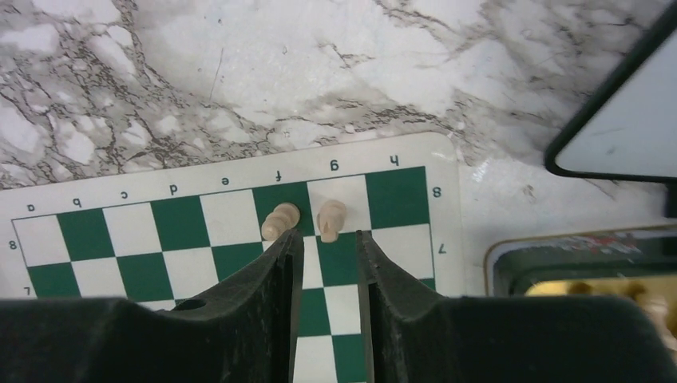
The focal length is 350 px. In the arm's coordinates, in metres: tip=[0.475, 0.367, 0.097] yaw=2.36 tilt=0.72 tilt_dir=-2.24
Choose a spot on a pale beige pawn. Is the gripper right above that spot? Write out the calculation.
Pale beige pawn: pixel (283, 219)
Spot straight below the gripper: (344, 206)
Gap right in the image ≈ -0.033 m
Gap up in the image ≈ -0.003 m
Image right, in the arm's axes = (cos(yaw), sin(yaw)) = (cos(2.36), sin(2.36)) = (-0.710, 0.704)
Image up, in the arm's axes = (-sin(yaw), cos(yaw)) = (-0.704, -0.710)
Move = gap right × image right + gap up × image up = -0.033 × (-0.710, 0.704) + (-0.003) × (-0.704, -0.710) = (0.026, -0.021) m
New position = tip + move = (0.475, 0.367) + (0.026, -0.021) = (0.501, 0.346) m
Distance to move = √(0.026² + (-0.021)²) = 0.033 m
Lined up (within 0.02 m)? 0.033 ≥ 0.02, so no
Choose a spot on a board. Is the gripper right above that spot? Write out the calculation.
Board: pixel (140, 235)
Spot straight below the gripper: (344, 206)
Gap right in the image ≈ -0.145 m
Gap up in the image ≈ -0.023 m
Image right, in the arm's axes = (cos(yaw), sin(yaw)) = (cos(2.36), sin(2.36)) = (-0.710, 0.704)
Image up, in the arm's axes = (-sin(yaw), cos(yaw)) = (-0.704, -0.710)
Move = gap right × image right + gap up × image up = -0.145 × (-0.710, 0.704) + (-0.023) × (-0.704, -0.710) = (0.119, -0.086) m
New position = tip + move = (0.475, 0.367) + (0.119, -0.086) = (0.594, 0.281) m
Distance to move = √(0.119² + (-0.086)²) = 0.147 m
Lined up (within 0.02 m)? 0.147 ≥ 0.02, so no
